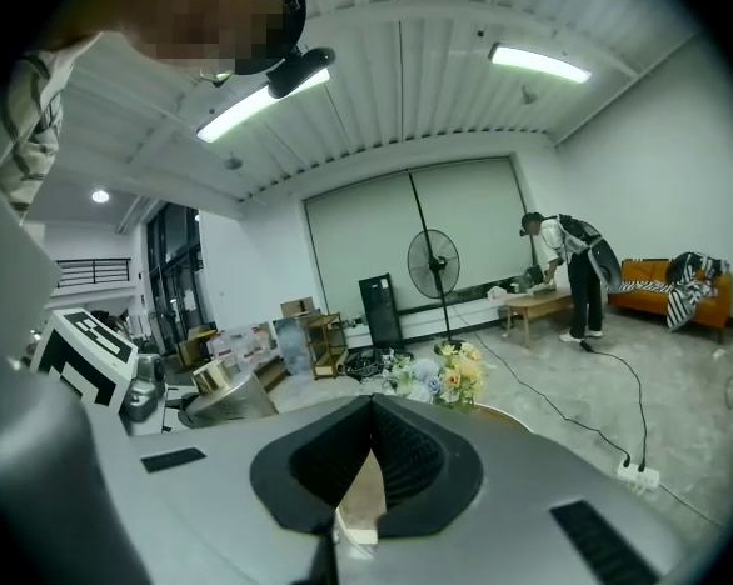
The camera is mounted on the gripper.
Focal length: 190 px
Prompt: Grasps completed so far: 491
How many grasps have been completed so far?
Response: So far, 491 grasps have been completed.

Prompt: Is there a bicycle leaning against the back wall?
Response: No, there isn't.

Prompt: How far back from the lens is the point at (484, 311)? (in cm)
Response: Depth: 230 cm.

Prompt: Ranking the flowers @ (454, 373) and the point at (385, 288) by distance from the camera, which comes out farther?
Response: I think the point at (385, 288).

Prompt: From the viewpoint of this shot, is the point at (253, 183) under 110 cm away?
Response: no

Prompt: Taking depth into account, what's the distance between the flowers @ (454, 373) and the point at (335, 301)? (in cm)
Response: My estimate is 256 cm.

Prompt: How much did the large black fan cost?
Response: The photo can't show what the fan cost, so I can't tell.

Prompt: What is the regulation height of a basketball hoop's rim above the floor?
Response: 10 feet (about 3.05 metres)

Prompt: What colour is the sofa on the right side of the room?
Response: Orange

